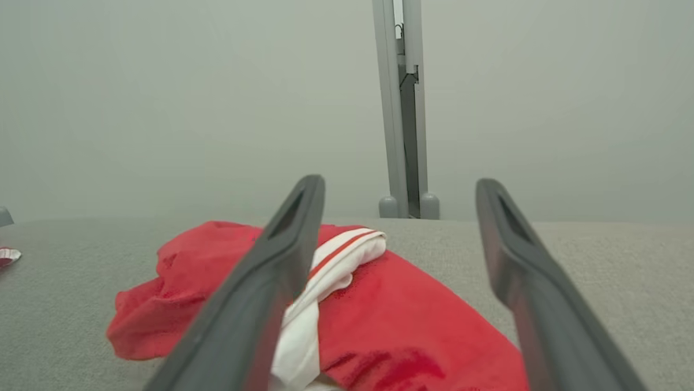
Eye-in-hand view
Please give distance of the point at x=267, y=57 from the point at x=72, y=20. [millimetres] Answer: 421
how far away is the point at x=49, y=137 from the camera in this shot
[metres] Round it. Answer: 0.99
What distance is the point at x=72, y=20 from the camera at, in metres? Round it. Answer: 0.85
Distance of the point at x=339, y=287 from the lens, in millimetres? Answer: 267
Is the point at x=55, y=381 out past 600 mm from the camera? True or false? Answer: false
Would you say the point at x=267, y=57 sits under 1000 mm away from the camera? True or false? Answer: true
